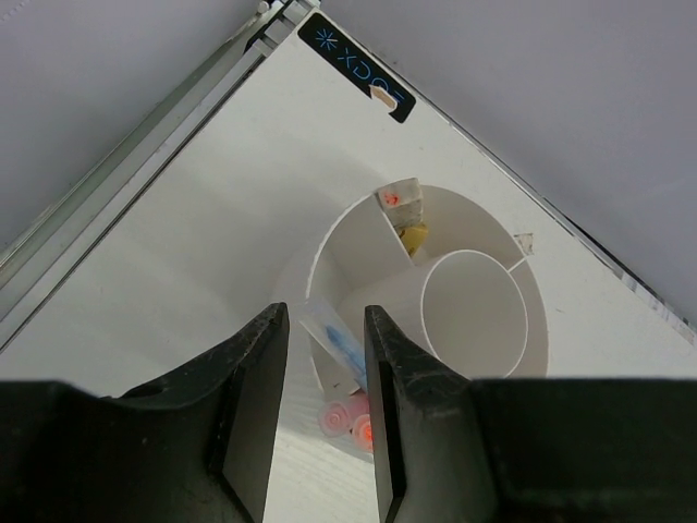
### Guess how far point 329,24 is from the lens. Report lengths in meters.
0.347

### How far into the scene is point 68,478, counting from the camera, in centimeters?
4.1

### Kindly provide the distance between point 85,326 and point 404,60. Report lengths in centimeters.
32.8

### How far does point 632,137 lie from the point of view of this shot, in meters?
0.350

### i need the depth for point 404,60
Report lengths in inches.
15.0

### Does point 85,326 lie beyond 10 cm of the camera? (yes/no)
yes

